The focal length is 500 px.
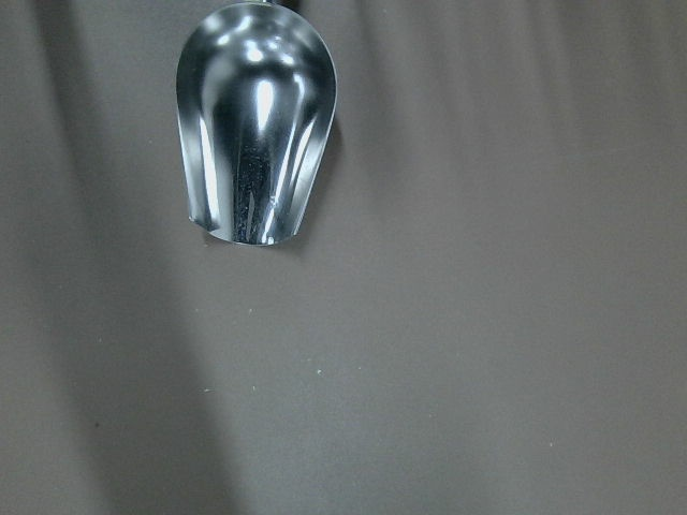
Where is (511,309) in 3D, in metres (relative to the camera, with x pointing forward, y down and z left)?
(0.364, 0.039, -0.122)

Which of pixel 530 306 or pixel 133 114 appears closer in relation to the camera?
pixel 133 114

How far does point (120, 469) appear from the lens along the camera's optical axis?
1.114ft

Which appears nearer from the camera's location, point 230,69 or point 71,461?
point 230,69

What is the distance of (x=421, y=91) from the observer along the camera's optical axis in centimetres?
34.7

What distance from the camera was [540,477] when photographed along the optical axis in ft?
1.227

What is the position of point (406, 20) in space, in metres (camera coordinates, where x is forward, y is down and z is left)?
(0.344, -0.163, -0.043)

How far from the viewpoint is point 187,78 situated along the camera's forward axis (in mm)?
298

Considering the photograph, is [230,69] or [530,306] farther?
[530,306]

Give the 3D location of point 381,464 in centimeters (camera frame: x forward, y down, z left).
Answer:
(36.0, 15.1, -2.7)

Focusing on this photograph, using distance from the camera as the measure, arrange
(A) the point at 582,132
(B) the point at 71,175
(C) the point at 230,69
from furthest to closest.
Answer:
(A) the point at 582,132, (B) the point at 71,175, (C) the point at 230,69

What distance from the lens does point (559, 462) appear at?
37.5 cm

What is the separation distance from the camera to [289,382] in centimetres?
34.9

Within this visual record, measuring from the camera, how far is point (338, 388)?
35.3 centimetres

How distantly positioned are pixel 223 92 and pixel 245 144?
0.033 meters

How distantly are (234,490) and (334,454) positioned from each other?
74 millimetres

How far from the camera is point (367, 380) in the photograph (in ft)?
1.165

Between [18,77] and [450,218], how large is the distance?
0.301 m

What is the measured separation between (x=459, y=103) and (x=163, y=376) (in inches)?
11.02

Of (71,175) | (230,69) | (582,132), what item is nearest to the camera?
(230,69)

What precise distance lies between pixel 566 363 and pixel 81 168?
369mm

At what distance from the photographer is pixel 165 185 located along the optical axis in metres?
0.333

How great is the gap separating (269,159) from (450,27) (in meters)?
0.159
